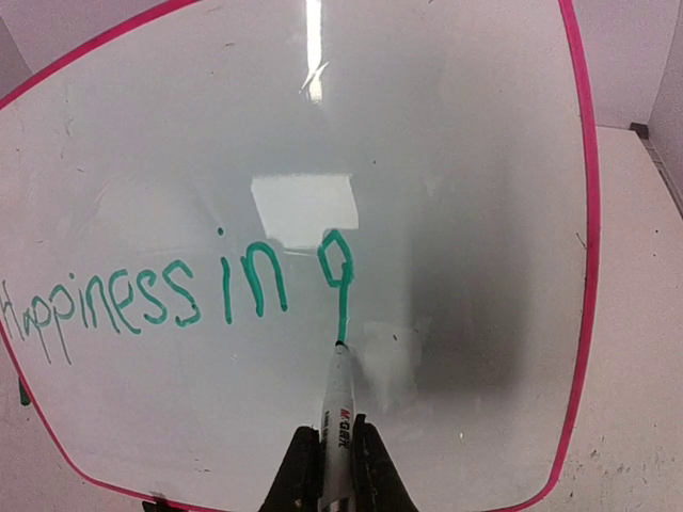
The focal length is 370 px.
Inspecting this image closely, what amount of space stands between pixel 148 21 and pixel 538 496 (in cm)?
30.9

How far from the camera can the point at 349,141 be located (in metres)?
0.126

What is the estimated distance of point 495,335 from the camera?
13.7cm

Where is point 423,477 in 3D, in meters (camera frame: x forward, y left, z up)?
(0.161, -0.045, -0.112)

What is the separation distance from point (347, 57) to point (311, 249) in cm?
7.2

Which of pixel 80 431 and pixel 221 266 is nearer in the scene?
pixel 221 266

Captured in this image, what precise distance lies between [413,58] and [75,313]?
8.12 inches

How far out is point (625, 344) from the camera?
222mm

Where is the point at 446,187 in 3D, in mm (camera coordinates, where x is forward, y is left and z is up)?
(126, -40, 25)

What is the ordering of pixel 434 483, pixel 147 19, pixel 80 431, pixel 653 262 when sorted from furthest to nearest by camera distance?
pixel 653 262 → pixel 80 431 → pixel 434 483 → pixel 147 19

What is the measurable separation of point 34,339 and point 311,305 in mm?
195

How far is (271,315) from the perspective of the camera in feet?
0.490

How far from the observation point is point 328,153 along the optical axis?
0.128 m

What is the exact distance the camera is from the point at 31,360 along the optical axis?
7.48 inches

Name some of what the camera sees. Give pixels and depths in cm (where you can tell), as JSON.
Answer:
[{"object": "new letter", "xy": [338, 272], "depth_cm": 14.0}, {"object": "green marker", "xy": [338, 400]}]

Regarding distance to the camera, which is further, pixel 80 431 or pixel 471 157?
pixel 80 431

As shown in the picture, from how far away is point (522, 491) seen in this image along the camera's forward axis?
0.158 meters

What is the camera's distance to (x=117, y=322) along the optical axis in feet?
0.539
